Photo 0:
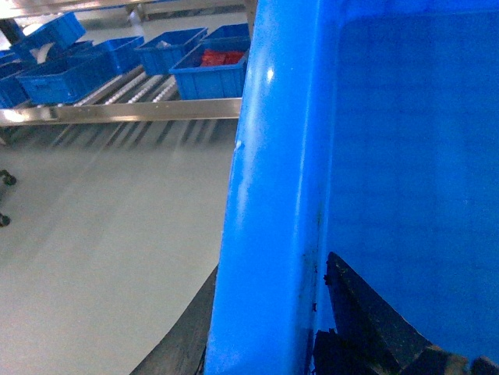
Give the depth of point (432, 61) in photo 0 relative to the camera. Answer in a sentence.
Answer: Point (432, 61) in photo 0 appears at a camera distance of 0.230 metres.
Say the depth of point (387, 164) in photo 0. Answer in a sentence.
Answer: Point (387, 164) in photo 0 appears at a camera distance of 0.218 metres.
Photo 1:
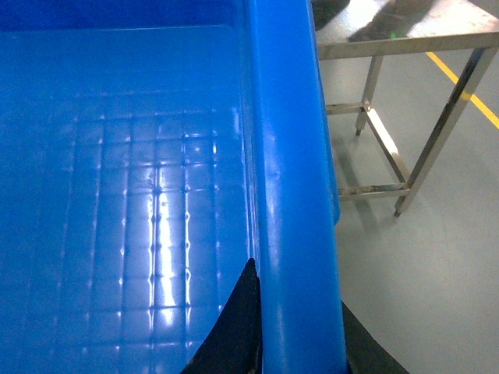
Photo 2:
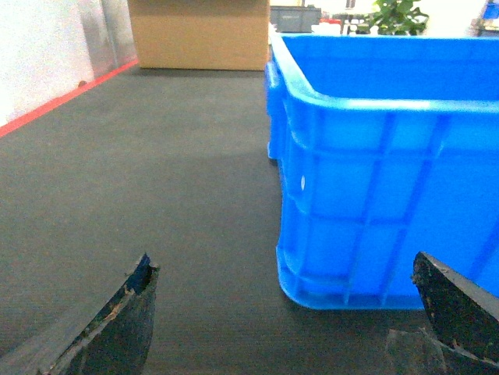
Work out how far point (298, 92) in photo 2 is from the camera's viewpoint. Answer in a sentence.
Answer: Point (298, 92) in photo 2 lies at roughly 0.171 metres from the camera.
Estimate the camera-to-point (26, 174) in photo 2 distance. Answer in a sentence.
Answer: Measured from the camera, point (26, 174) in photo 2 is 0.440 metres away.
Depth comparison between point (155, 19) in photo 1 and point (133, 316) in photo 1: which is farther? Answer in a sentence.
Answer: Seen from the camera, of point (155, 19) in photo 1 and point (133, 316) in photo 1 the further one is point (155, 19) in photo 1.
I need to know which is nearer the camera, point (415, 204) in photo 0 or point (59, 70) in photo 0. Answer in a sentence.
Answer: Looking at point (415, 204) in photo 0 and point (59, 70) in photo 0, what sits nearer the lens is point (415, 204) in photo 0.
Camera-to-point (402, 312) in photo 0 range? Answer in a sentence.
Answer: Point (402, 312) in photo 0 sits 0.192 metres from the camera.
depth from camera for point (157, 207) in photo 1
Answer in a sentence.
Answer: Point (157, 207) in photo 1 appears at a camera distance of 0.231 metres.
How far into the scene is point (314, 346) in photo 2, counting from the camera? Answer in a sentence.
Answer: In camera coordinates, point (314, 346) in photo 2 has a depth of 0.232 metres.
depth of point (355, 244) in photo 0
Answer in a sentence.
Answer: From the lens, point (355, 244) in photo 0 is about 0.208 metres away.
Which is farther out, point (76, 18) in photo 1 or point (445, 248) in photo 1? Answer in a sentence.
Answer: When point (76, 18) in photo 1 and point (445, 248) in photo 1 are compared by camera distance, the farther is point (445, 248) in photo 1.
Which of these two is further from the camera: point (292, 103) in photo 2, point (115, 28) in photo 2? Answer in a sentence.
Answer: Out of point (292, 103) in photo 2 and point (115, 28) in photo 2, the one further from the camera is point (115, 28) in photo 2.
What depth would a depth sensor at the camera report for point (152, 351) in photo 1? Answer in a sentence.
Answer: The camera is separated from point (152, 351) in photo 1 by 0.202 metres.
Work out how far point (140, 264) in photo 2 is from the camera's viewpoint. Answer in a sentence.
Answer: Looking through the camera, point (140, 264) in photo 2 is about 0.092 metres away.
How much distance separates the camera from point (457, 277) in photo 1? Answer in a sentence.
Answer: The distance between the lens and point (457, 277) in photo 1 is 1.142 metres.
